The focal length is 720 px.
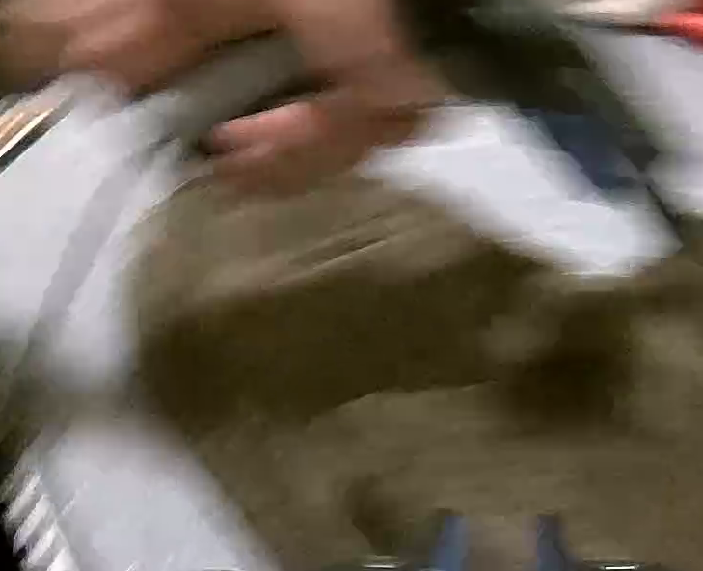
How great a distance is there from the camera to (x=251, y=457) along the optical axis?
0.32 meters

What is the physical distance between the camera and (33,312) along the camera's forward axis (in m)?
0.45

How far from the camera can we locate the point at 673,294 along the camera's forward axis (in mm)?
322

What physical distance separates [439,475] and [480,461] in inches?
0.76

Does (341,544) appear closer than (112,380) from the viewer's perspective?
Yes

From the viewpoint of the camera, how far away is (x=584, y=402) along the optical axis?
312 mm

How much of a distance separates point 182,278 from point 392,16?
25.0 cm

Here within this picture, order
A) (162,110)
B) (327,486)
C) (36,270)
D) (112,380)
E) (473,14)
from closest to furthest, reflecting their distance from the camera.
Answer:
(473,14)
(162,110)
(327,486)
(112,380)
(36,270)

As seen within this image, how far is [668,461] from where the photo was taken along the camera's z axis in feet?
0.93

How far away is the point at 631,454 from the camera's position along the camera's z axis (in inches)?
11.41

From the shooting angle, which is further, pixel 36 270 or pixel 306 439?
pixel 36 270

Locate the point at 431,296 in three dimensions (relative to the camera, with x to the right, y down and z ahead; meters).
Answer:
(0.041, 0.006, 0.377)

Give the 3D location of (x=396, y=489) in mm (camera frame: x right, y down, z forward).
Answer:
(17, 84, 292)

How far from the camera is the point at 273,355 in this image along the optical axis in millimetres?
363

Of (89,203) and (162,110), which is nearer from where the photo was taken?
(162,110)

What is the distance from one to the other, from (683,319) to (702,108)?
1.703 ft

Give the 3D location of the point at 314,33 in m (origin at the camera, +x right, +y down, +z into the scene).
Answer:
(-0.014, -0.078, 0.215)

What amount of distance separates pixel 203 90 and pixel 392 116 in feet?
0.21

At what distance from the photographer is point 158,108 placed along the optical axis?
0.815 ft

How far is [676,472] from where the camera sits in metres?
0.28

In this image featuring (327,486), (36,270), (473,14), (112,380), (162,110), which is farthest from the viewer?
(36,270)

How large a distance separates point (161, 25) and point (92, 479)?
0.21 metres

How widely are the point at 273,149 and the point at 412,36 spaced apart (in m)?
0.06
